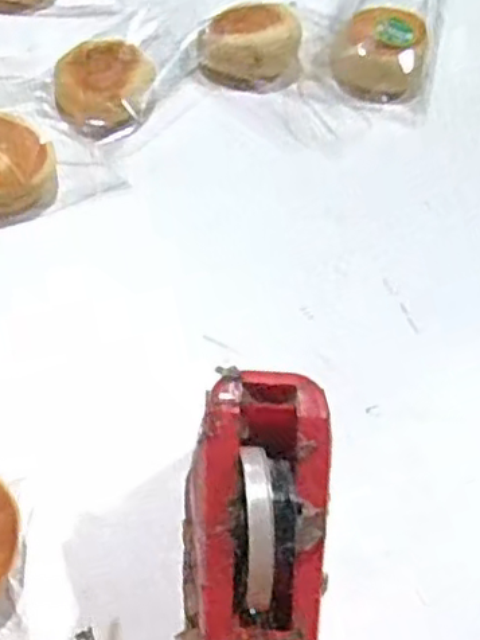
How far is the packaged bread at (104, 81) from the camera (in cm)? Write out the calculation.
Opposite edges: (52, 78), (155, 78)
True size ≈ 8.8 cm
Apparent size = 155 − 52 = 103 px
Focal length ≈ 790 px
Depth = focal length × true size ÷ apparent size = 790 × 8.8 ÷ 103 = 67.5 cm
